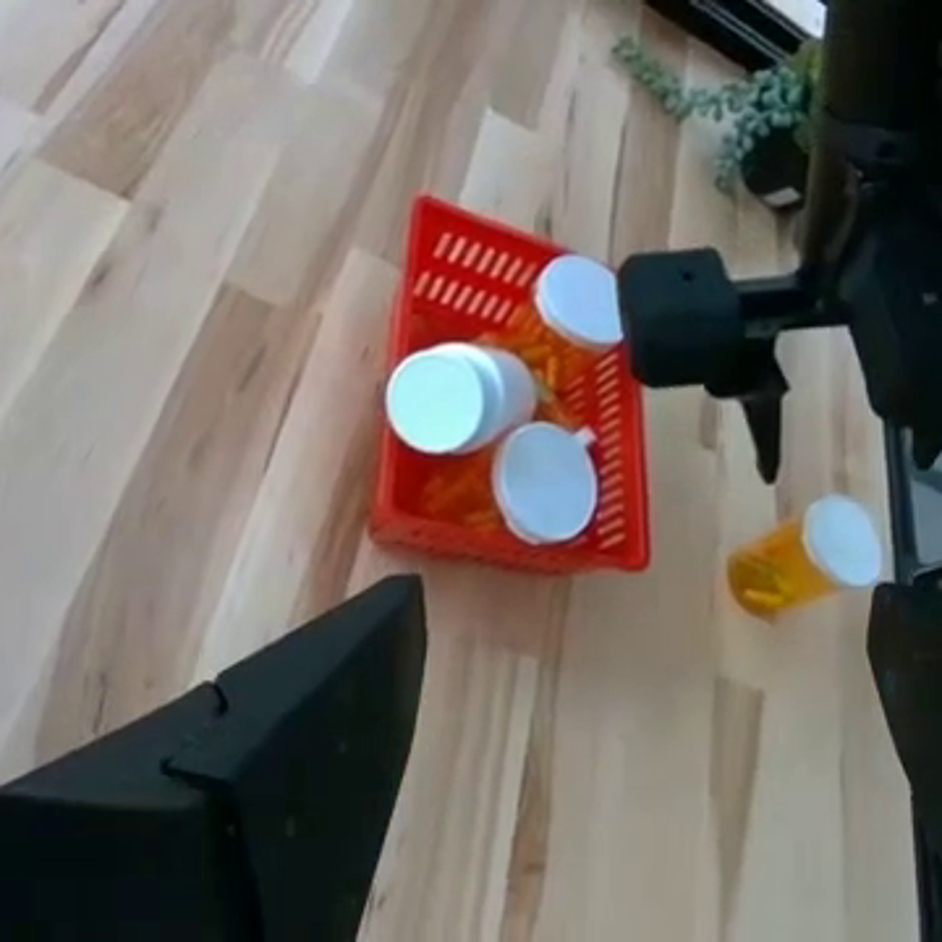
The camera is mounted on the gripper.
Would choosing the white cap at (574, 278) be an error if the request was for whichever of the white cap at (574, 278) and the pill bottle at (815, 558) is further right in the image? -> Yes.
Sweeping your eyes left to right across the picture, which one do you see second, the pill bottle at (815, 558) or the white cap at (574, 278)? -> The pill bottle.
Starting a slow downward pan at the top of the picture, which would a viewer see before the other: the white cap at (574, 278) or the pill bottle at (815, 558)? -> The white cap.
